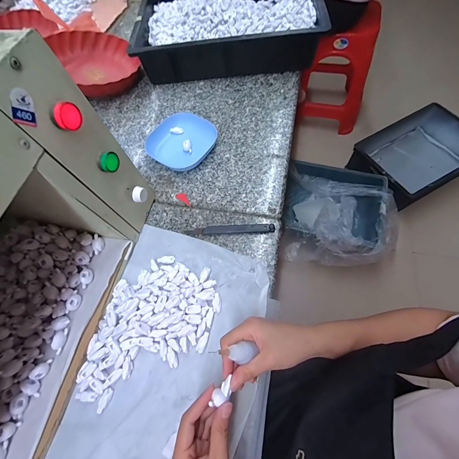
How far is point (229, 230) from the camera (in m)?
0.407
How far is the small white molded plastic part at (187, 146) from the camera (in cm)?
50.2
